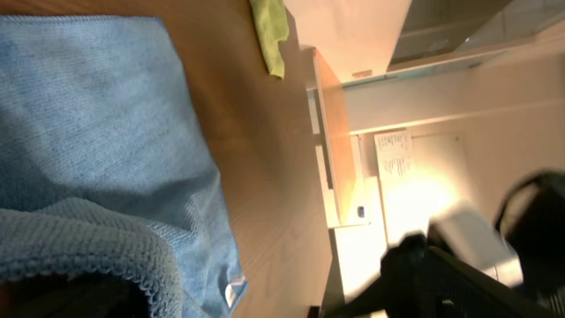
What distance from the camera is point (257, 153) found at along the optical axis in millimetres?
465

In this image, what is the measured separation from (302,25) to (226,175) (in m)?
0.827

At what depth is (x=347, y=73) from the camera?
209.9 centimetres

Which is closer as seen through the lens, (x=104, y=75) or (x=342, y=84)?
(x=104, y=75)

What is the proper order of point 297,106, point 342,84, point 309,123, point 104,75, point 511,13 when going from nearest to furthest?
point 104,75 → point 297,106 → point 309,123 → point 511,13 → point 342,84

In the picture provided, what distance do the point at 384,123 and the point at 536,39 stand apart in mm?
1590

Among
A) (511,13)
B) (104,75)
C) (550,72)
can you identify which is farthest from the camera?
(550,72)

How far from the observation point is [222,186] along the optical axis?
0.338 metres

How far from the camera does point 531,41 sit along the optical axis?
6.777 feet

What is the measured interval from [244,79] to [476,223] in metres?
0.374

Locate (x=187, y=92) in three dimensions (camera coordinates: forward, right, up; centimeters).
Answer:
(29.2, -9.9, 6.8)

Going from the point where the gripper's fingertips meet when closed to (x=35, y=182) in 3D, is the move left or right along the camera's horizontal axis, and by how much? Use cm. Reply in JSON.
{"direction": "left", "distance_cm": 12.9}

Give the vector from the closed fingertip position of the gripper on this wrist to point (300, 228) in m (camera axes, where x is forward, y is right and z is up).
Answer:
(0.574, 0.038, -0.127)

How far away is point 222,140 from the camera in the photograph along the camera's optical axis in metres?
0.355

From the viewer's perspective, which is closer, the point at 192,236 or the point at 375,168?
the point at 192,236

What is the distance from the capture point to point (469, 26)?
1.507 m

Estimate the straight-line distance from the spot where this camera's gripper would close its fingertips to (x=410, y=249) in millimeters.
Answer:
152

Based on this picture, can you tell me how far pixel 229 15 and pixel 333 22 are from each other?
720mm

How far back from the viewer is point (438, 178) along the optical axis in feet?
11.436

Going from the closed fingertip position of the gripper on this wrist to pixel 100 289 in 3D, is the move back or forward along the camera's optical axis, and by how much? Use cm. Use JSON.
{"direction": "back", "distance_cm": 2.7}

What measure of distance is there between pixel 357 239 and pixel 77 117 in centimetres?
388.7

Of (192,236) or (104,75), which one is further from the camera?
(192,236)

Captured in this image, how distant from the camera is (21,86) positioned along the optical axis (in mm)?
149

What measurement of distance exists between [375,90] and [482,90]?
3.703 feet

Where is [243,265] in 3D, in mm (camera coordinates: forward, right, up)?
(369, -54, -137)

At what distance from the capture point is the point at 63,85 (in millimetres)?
168

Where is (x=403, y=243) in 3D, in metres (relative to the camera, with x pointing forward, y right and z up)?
(0.216, 0.089, -0.064)
